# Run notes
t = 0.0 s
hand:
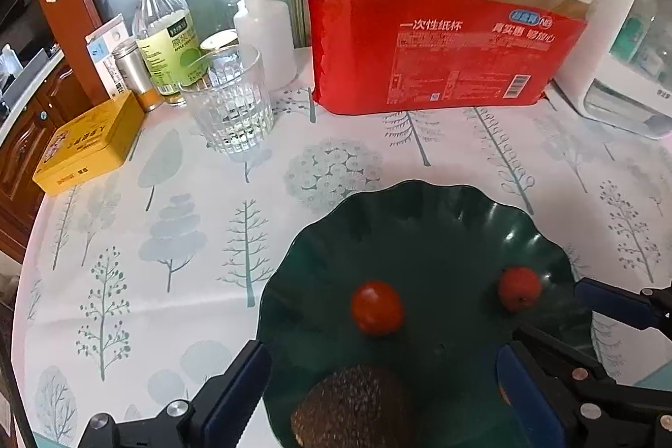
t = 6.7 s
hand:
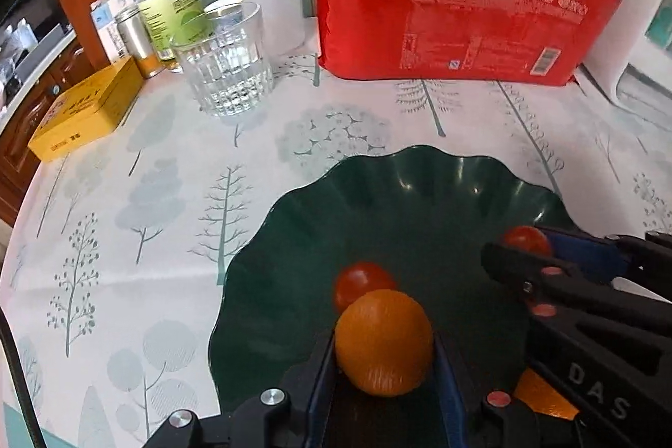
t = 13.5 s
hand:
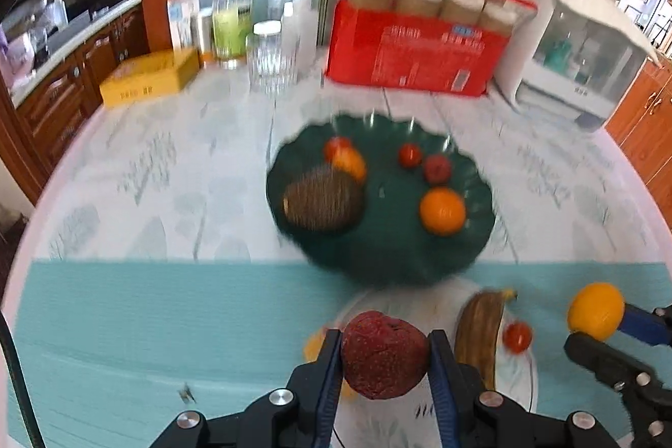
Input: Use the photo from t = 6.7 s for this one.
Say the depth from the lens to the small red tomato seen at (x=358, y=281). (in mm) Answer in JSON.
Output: {"result_mm": 148}
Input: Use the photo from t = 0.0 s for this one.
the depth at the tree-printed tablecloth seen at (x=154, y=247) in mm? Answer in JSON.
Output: {"result_mm": 229}
